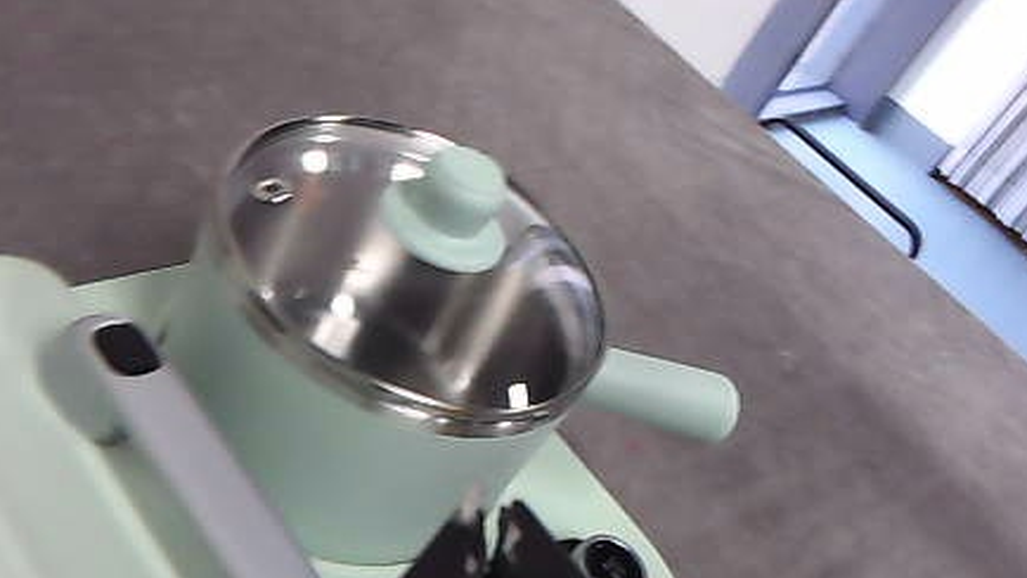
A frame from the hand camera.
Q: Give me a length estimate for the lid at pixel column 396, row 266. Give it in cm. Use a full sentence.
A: The span of the lid at pixel column 396, row 266 along its longest direction is 15.2 cm.
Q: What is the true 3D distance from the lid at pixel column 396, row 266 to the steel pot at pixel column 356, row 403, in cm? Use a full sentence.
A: The lid at pixel column 396, row 266 and the steel pot at pixel column 356, row 403 are 5.8 cm apart.
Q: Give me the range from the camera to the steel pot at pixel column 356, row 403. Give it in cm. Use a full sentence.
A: The steel pot at pixel column 356, row 403 is at a depth of 34.6 cm.
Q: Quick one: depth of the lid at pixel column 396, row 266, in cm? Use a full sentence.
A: The depth of the lid at pixel column 396, row 266 is 38.1 cm.
